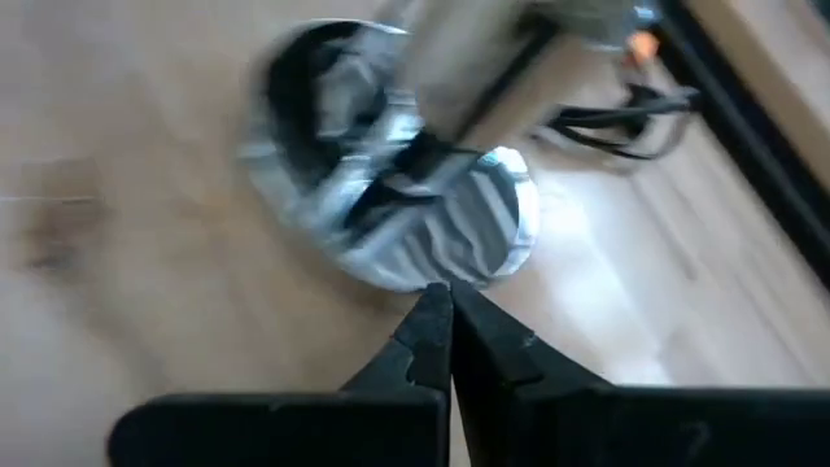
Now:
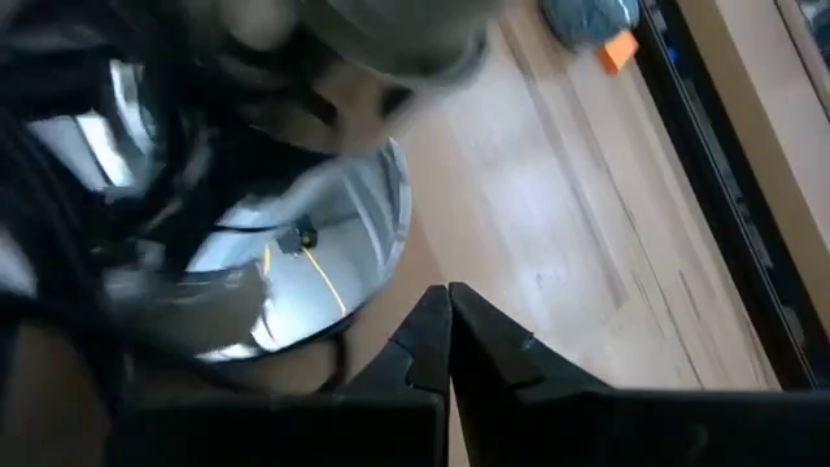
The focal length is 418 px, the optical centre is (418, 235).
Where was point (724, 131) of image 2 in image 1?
[758, 112]
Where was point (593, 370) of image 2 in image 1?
[685, 345]
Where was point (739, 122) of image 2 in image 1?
[772, 101]
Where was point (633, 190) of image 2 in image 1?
[681, 174]
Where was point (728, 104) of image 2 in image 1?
[757, 85]
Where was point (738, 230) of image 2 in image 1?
[791, 207]
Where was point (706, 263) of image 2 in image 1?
[766, 242]
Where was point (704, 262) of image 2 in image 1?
[764, 240]
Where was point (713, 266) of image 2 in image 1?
[774, 244]
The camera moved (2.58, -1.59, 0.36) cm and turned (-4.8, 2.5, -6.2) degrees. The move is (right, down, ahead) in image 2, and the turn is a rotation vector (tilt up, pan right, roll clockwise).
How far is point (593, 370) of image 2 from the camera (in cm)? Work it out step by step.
Same point in image 1: (685, 345)
Lens distortion: small
With the camera's turn undone = (685, 345) rotated by (4.8, -2.5, 6.2) degrees = (644, 332)
Disparity in x = 644 - 593 = 51 px
Pixels from centre = 644 - 418 = 226 px
Depth = (focal length * move right - pixels from centre * move ahead) / disparity = (418 * 2.58 - 226 * 0.36) / 51 = (1078.44 - 81.36) / 51 = 997.08 / 51 = 19.6 cm
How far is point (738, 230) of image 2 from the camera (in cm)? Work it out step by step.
Same point in image 1: (791, 207)
Lens distortion: small
With the camera's turn undone = (791, 207) rotated by (4.8, -2.5, 6.2) degrees = (764, 212)
Disparity in x = 764 - 738 = 26 px
Pixels from centre = 764 - 418 = 346 px
Depth = (focal length * move right - pixels from centre * move ahead) / disparity = (418 * 2.58 - 346 * 0.36) / 26 = (1078.44 - 124.56) / 26 = 953.88 / 26 = 36.7 cm
